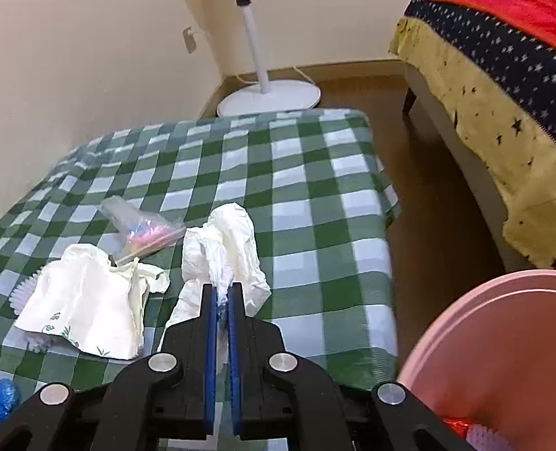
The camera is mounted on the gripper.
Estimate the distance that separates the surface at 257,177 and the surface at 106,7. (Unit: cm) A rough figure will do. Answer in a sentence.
The surface at 257,177 and the surface at 106,7 sit about 63 cm from each other.

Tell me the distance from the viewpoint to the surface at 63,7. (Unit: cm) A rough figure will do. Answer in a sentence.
The camera sees the surface at 63,7 at a depth of 47 cm.

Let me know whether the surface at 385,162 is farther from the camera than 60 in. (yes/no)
no

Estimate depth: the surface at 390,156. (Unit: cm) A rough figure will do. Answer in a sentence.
From where the picture was taken, the surface at 390,156 is about 98 cm away.

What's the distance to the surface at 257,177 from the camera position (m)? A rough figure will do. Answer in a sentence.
The distance between the lens and the surface at 257,177 is 0.35 m.

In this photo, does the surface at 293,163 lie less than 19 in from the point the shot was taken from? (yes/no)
yes

